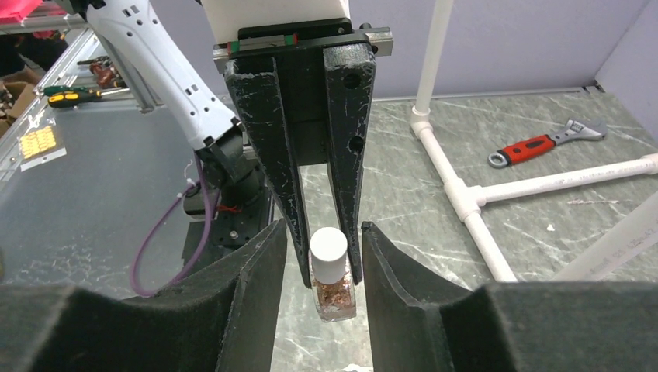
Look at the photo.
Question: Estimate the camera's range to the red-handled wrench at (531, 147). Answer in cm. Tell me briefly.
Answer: Estimated at 60.5 centimeters.

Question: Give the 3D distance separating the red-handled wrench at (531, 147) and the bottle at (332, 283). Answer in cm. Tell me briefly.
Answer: Around 58.6 centimeters.

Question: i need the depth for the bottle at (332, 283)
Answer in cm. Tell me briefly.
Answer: Roughly 15.3 centimeters from the viewpoint.

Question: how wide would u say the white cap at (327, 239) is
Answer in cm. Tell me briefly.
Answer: Somewhere near 1.4 centimeters.

